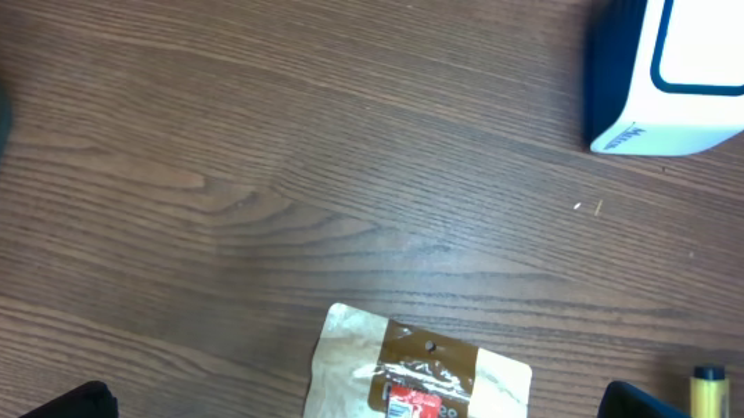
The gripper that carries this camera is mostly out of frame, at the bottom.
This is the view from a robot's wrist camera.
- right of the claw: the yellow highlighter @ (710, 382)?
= Yes.
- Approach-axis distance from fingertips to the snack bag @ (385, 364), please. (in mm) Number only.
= 175
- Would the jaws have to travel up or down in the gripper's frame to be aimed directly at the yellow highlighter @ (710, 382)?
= down
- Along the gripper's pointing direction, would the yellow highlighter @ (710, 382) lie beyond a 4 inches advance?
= Yes.
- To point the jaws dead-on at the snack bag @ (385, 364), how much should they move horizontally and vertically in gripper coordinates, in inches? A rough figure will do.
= right by 1, down by 5
